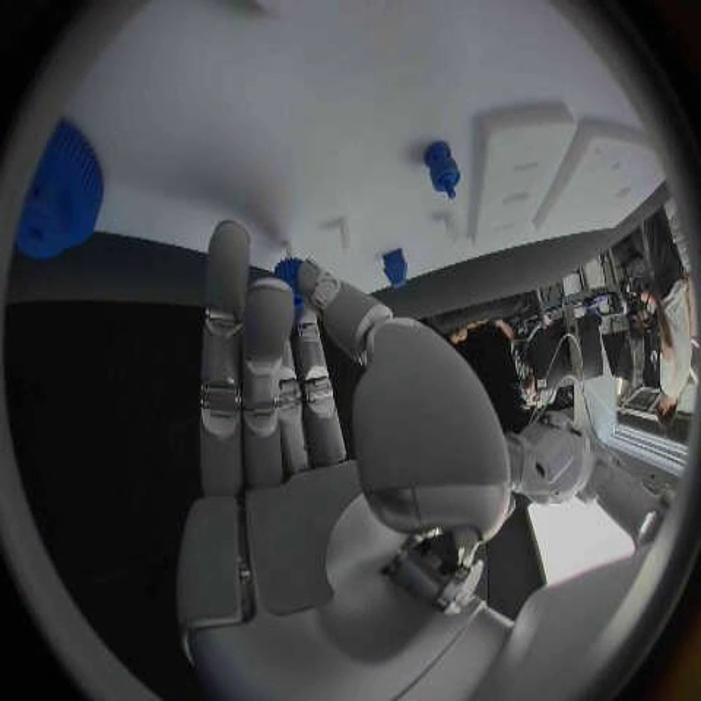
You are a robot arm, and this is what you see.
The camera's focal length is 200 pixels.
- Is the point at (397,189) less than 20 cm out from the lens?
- yep
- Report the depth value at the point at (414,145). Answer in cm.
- Estimated at 6.7 cm.
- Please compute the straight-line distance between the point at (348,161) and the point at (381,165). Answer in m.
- It comes to 0.017 m.
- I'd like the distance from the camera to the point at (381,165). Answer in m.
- It's about 0.078 m away.
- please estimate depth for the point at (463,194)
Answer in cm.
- It's about 9.7 cm away.
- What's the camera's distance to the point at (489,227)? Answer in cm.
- Looks like 12.3 cm.
